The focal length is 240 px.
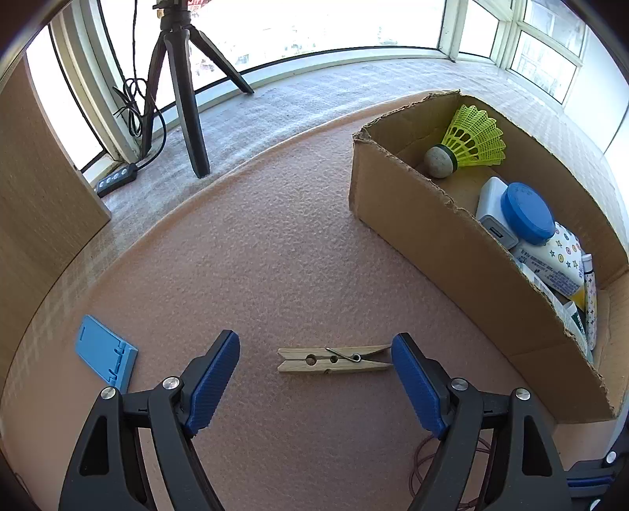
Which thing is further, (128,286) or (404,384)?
(128,286)

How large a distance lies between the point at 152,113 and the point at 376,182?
0.28 m

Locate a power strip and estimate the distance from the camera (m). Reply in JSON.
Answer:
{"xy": [116, 179], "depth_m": 0.216}

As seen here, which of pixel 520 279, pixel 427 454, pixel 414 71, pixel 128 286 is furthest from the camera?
pixel 414 71

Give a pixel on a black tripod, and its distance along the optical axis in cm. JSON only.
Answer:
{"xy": [185, 90], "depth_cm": 16.0}

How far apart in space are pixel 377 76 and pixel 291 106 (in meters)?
0.21

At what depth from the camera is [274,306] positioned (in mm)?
149

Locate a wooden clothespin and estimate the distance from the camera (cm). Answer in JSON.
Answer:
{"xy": [334, 359], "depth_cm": 12.9}

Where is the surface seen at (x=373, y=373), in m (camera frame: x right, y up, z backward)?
(0.033, -0.061, -0.127)

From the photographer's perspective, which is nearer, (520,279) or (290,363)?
(520,279)

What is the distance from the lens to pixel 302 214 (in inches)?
7.10

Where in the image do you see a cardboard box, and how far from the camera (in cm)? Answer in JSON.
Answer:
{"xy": [433, 228], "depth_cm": 11.6}

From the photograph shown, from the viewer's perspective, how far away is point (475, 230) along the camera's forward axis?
0.298 ft

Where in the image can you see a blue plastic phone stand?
(104, 354)

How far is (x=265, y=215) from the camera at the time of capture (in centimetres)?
18.1

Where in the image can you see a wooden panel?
(39,189)

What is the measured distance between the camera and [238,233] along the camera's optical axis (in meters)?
0.17

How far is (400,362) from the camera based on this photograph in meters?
0.10

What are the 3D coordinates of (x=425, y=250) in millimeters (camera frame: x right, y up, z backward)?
(65, 10, -134)

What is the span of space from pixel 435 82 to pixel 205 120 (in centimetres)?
44.9

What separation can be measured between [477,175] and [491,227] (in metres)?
0.08

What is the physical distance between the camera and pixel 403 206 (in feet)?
0.41

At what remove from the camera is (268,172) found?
20.4cm
